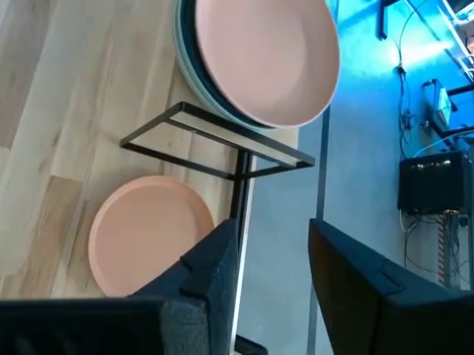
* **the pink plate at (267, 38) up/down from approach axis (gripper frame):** up: 3.0 inches
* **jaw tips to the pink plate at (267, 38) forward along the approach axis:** 12.7 inches
